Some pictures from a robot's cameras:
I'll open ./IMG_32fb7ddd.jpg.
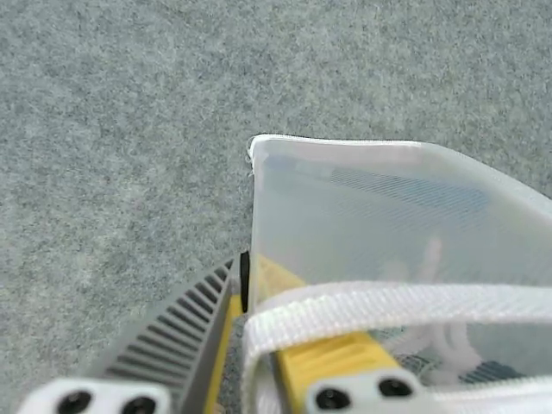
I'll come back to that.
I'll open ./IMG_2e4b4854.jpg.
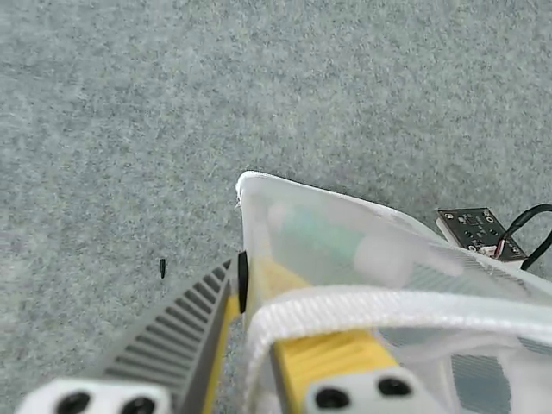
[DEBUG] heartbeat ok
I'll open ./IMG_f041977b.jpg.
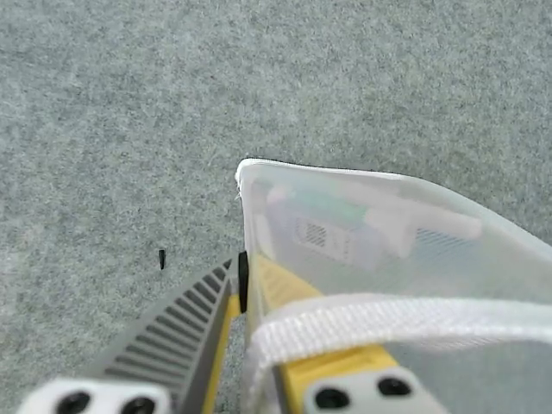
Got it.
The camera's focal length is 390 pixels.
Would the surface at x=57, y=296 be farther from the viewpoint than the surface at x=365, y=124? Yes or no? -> No
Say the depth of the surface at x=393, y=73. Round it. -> Roughly 30 centimetres
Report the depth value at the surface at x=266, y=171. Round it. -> Roughly 26 centimetres
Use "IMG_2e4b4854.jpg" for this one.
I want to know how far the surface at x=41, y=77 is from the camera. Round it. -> Roughly 24 centimetres
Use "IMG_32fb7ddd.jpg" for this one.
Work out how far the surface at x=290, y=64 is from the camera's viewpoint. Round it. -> Roughly 28 centimetres
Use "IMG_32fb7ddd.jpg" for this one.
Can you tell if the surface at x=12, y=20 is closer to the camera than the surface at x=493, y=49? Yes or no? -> Yes
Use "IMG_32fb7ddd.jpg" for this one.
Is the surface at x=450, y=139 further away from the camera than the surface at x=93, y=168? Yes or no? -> Yes
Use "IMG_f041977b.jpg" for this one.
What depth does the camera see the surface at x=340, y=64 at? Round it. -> Roughly 29 centimetres
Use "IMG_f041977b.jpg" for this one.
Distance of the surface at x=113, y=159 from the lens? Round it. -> Roughly 25 centimetres
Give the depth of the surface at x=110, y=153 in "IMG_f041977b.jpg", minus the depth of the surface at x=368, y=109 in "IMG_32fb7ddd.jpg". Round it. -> -5 centimetres
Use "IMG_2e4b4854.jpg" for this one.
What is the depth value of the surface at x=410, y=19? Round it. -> Roughly 32 centimetres
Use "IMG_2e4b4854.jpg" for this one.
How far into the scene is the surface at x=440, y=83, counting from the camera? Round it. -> Roughly 32 centimetres
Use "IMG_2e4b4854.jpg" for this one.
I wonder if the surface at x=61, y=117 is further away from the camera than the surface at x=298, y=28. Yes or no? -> No
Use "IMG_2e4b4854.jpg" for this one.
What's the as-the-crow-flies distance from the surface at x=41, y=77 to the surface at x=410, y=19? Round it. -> Roughly 27 centimetres
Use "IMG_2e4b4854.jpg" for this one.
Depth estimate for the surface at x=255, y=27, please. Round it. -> Roughly 28 centimetres
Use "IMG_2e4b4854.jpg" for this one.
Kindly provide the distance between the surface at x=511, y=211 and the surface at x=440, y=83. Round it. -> Roughly 12 centimetres
